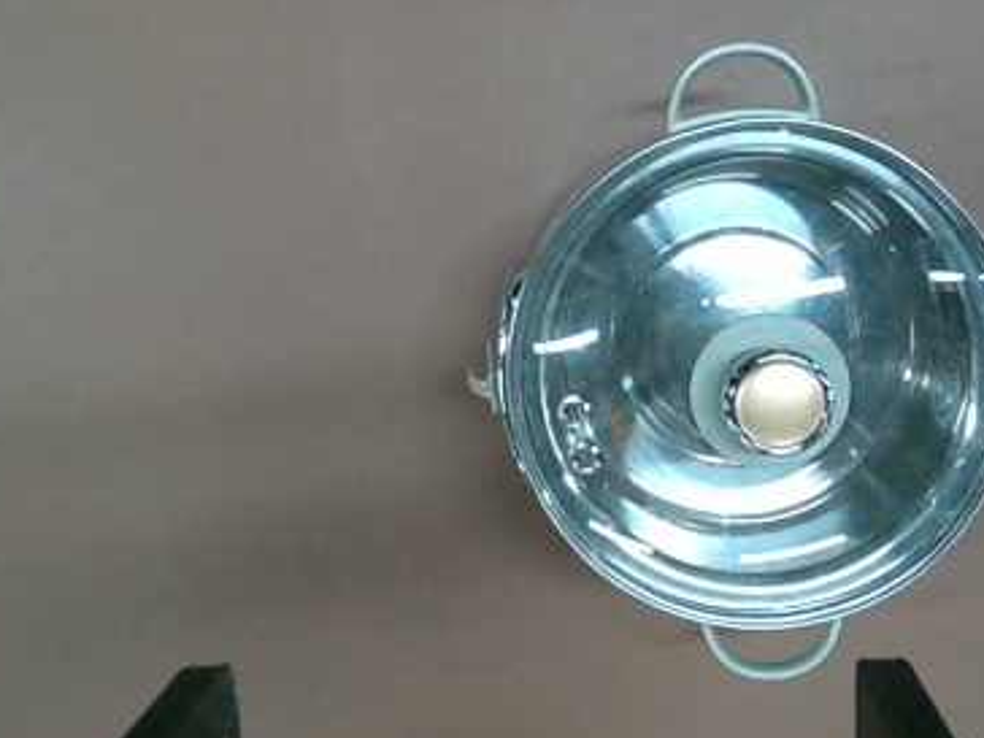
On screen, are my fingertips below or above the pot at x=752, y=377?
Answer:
below
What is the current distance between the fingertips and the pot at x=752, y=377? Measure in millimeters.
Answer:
roughly 286 millimetres
